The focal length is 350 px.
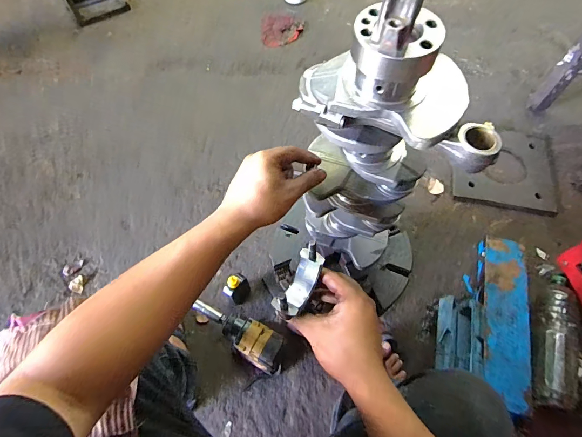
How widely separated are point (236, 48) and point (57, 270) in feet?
3.379

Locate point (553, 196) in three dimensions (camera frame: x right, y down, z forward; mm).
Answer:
(796, -67, 1044)

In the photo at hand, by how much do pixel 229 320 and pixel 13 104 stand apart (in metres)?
1.205

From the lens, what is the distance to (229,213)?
1.254ft

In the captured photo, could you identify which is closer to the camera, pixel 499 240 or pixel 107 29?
pixel 499 240

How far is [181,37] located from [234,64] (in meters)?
0.295

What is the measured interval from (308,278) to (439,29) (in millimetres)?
282

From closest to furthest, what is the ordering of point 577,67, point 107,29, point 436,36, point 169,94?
point 436,36 < point 577,67 < point 169,94 < point 107,29

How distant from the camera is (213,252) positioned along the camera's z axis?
37.6cm

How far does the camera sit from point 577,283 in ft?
2.883

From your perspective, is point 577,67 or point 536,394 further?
point 577,67

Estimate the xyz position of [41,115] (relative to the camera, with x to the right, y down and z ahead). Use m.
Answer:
(-0.865, -0.357, 1.211)

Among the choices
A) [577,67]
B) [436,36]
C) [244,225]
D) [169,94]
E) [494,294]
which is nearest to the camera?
[436,36]

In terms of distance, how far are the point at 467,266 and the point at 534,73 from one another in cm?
90.4

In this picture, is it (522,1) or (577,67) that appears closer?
(577,67)

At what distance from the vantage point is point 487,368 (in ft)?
2.744

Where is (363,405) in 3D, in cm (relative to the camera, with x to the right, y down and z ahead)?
(7.1, 18.3, 34.6)

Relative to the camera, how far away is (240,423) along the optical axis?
0.801 m

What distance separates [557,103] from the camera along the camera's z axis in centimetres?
129.2

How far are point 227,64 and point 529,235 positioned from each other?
1216 millimetres

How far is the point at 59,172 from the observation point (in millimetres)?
1121

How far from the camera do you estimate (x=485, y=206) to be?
41.64 inches

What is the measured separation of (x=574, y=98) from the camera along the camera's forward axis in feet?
4.113
